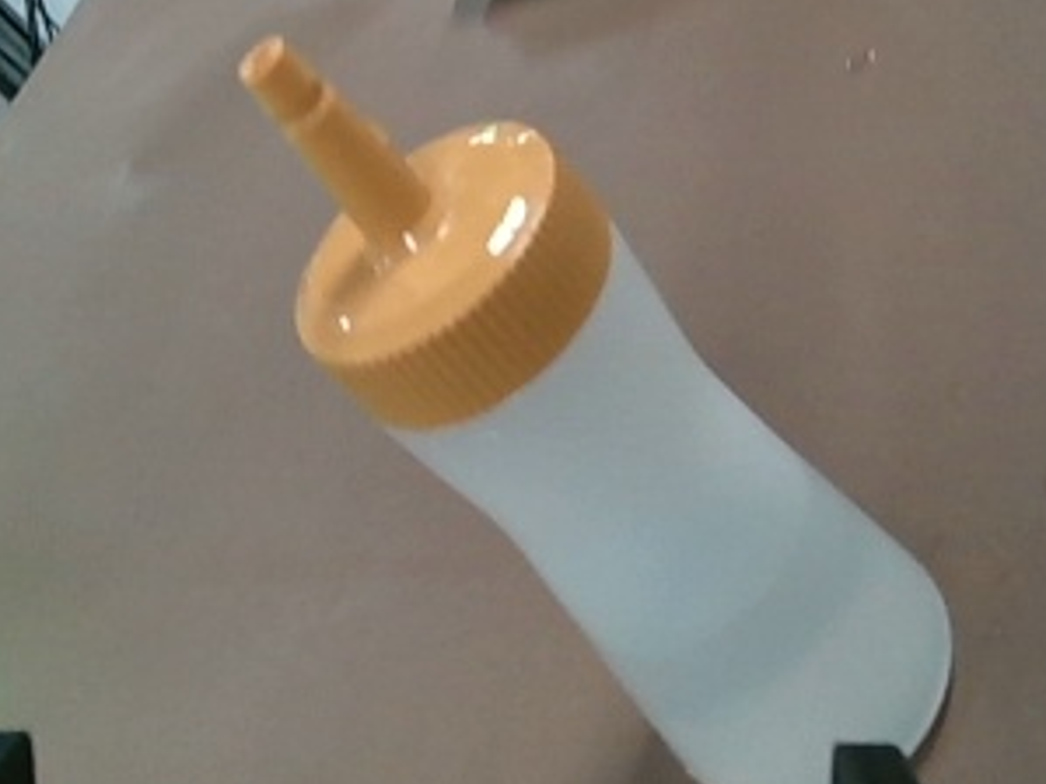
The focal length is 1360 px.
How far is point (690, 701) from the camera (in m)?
0.268
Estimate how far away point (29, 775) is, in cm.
15.4
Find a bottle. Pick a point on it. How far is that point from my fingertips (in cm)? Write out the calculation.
Where the fingertips would meet: at (444, 767), depth ≈ 16.4 cm
Bottle: at (474, 295), depth ≈ 20.0 cm
Ahead = object depth − fingertip depth = 20.0 − 16.4 = 3.6 cm
Right of the fingertips ≈ 0.2 cm
Down from the fingertips ≈ -5.7 cm
Distance = √(ahead² + right² + down²) = √(3.6² + 0.2² + (-5.7)²) = 6.7 cm
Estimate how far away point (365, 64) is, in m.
0.679
